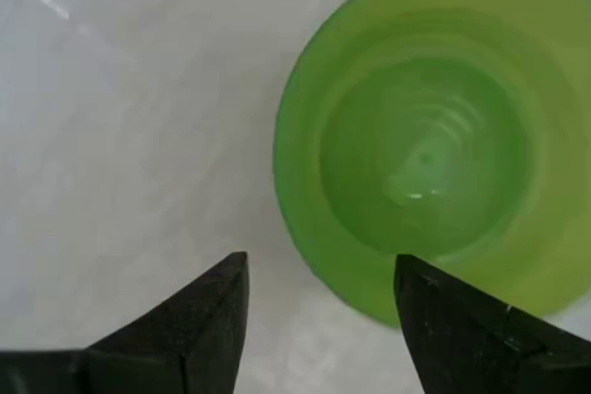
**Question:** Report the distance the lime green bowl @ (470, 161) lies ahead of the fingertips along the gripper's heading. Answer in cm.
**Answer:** 6.6 centimeters

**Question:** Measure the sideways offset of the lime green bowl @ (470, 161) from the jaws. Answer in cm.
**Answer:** right: 6.5 centimeters

